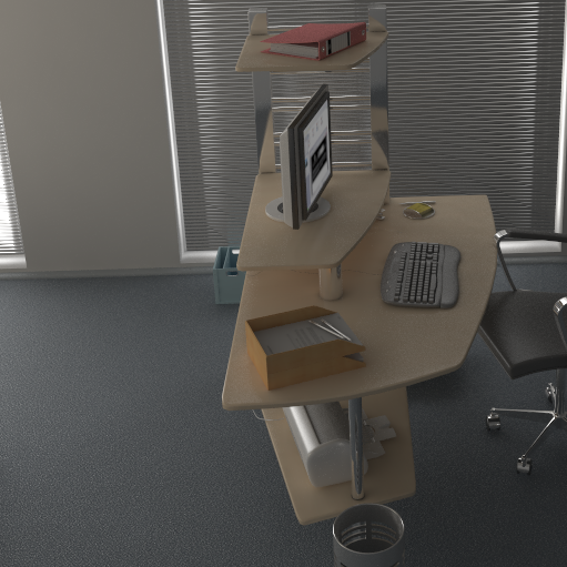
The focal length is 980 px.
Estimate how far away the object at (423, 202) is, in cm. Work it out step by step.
Edges: (402, 204), (436, 204)
Actual size: about 14.2 cm
Size in the image = 436 - 402 = 34 px
Distance = focal length * actual size / size in the image = 980 * 14.2 / 34 = 409.3 cm
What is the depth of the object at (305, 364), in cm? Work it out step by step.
Edges: (253, 364), (364, 365)
Actual size: about 34.0 cm
Size in the image = sqrt((364 - 253)^2 + (365 - 364)^2) = 111 px
Distance = focal length * actual size / size in the image = 980 * 34.0 / 111 = 300.2 cm
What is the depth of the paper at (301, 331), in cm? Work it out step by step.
Edges: (257, 339), (350, 328)
Actual size: about 28.5 cm
Size in the image = sqrt((350 - 257)^2 + (339 - 328)^2) = 94 px
Distance = focal length * actual size / size in the image = 980 * 28.5 / 94 = 297.1 cm
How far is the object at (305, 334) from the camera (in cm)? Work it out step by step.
Edges: (247, 351), (351, 329)
Actual size: about 32.4 cm
Size in the image = sqrt((351 - 247)^2 + (351 - 329)^2) = 106 px
Distance = focal length * actual size / size in the image = 980 * 32.4 / 106 = 299.5 cm
